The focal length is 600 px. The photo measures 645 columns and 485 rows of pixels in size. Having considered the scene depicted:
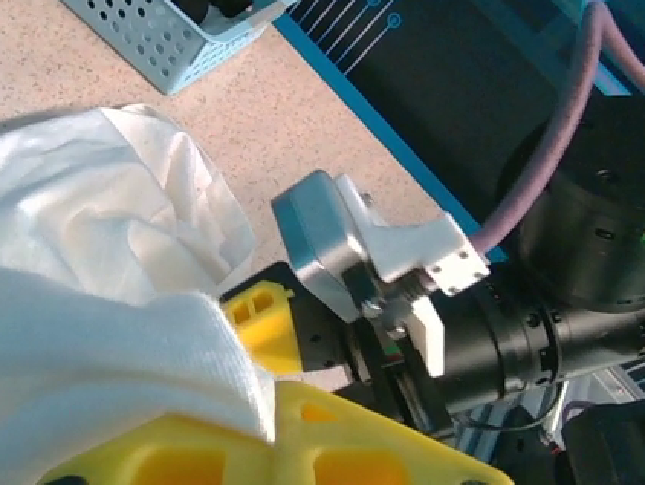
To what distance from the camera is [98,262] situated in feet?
1.13

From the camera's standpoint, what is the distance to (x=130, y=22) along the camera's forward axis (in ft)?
1.59

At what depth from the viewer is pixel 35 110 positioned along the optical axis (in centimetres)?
42.6

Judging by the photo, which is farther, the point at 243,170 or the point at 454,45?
the point at 454,45

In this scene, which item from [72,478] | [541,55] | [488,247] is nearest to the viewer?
[72,478]

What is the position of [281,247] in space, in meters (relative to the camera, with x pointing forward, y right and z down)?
(0.514, -0.036, 0.003)

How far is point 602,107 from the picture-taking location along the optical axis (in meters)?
0.22

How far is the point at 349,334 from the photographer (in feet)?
0.80

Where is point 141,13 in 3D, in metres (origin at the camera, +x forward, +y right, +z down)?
(0.478, -0.153, -0.194)

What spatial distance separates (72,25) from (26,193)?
0.25m

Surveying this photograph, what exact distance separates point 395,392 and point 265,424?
15.9 cm

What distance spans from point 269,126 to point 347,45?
8.60 inches

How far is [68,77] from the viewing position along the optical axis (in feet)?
1.52

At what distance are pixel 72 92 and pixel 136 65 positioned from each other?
75 millimetres

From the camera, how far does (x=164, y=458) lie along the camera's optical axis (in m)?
0.07

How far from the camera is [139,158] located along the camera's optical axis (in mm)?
412

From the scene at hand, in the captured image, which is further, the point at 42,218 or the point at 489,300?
the point at 42,218

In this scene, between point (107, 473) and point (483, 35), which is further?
point (483, 35)

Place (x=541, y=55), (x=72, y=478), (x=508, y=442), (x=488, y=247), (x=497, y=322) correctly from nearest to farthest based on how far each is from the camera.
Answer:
(x=72, y=478) → (x=488, y=247) → (x=497, y=322) → (x=508, y=442) → (x=541, y=55)

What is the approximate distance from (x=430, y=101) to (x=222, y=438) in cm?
69.9

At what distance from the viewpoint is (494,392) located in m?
0.25

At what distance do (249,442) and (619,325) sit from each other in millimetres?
221

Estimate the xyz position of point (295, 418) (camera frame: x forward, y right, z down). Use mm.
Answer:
(80, -4, 23)
